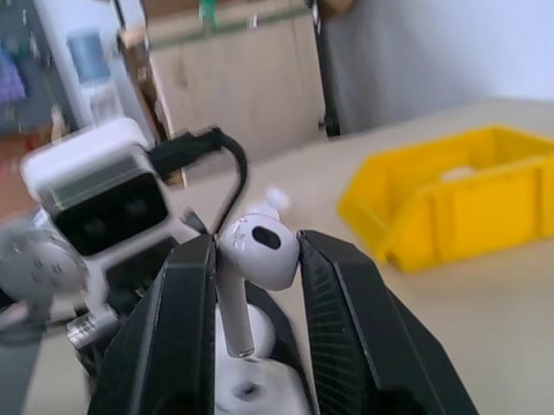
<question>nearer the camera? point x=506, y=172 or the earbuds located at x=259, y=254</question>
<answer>The earbuds located at x=259, y=254.</answer>
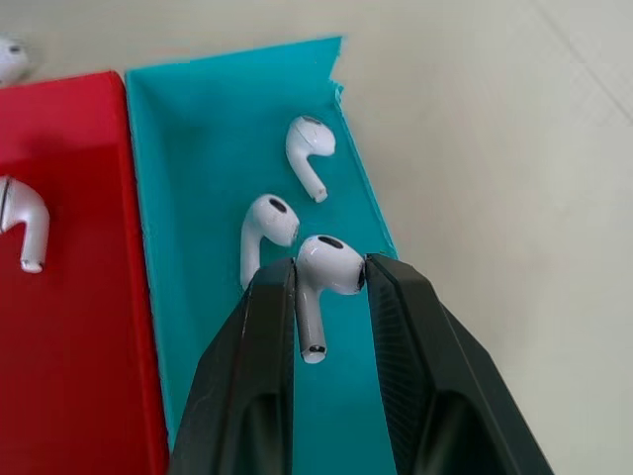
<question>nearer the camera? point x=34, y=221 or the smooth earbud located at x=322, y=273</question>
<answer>The smooth earbud located at x=322, y=273.</answer>
